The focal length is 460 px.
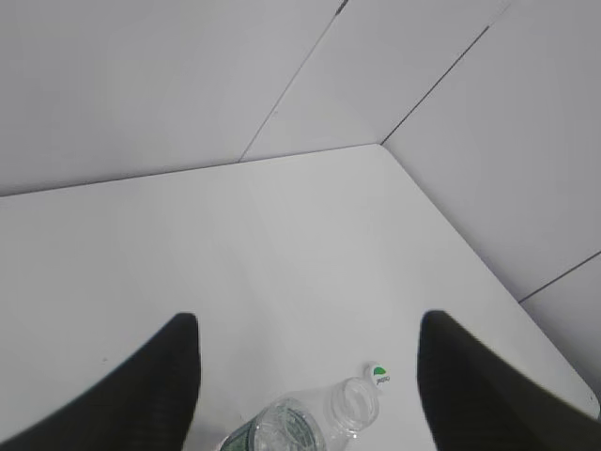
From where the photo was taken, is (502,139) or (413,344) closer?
(413,344)

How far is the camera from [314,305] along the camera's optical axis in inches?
21.59

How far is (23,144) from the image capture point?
0.393 metres

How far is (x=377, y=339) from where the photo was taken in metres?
0.574

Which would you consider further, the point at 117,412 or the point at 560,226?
the point at 560,226

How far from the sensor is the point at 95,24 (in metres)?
0.337

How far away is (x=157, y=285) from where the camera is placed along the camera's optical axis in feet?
1.458

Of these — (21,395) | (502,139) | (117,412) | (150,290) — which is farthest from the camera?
(502,139)

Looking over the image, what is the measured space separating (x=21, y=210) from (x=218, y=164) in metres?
0.253

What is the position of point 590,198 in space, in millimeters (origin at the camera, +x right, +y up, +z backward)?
(445, 18, -717)

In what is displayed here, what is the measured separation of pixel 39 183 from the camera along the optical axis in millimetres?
445

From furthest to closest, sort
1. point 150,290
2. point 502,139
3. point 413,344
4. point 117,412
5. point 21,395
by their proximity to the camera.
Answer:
point 502,139, point 413,344, point 150,290, point 21,395, point 117,412

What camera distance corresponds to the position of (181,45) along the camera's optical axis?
400 mm

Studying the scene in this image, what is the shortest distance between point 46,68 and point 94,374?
23.7cm

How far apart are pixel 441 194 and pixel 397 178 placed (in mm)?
95

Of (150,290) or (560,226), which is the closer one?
(150,290)

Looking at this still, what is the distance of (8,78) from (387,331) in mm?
482

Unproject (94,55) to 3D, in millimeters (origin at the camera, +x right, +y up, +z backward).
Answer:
(-159, 119, -358)

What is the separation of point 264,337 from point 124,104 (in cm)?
26.5

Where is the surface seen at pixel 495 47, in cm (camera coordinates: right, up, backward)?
(31.4, 26.3, -75.2)

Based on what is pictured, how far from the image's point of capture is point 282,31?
1.514ft

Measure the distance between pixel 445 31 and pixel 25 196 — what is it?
0.581 metres

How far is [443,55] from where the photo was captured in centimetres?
74.4
